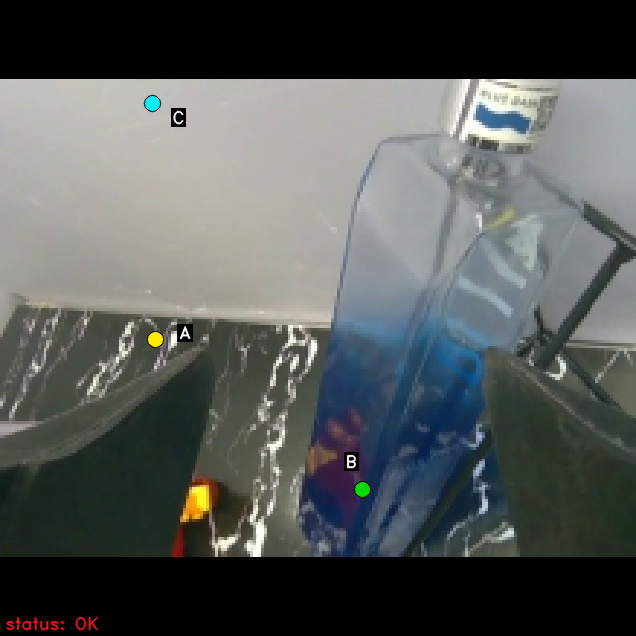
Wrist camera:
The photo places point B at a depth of 25.3 cm.
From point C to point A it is 35.7 cm.
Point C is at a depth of 26.3 cm.
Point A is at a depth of 58.1 cm.
